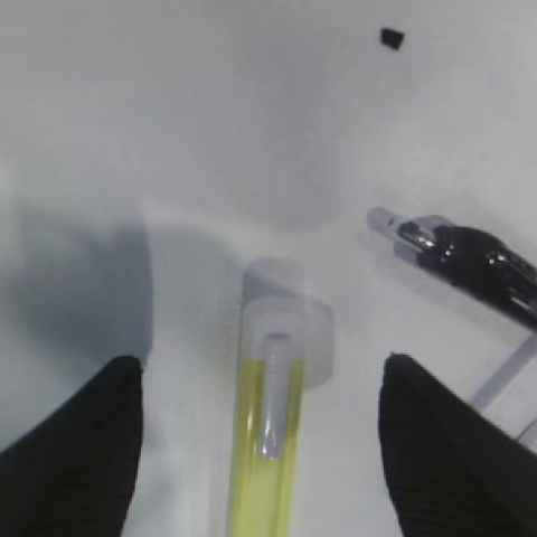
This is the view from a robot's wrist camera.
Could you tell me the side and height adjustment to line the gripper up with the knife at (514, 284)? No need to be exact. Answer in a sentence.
Slide 6 cm right and 2 cm up.
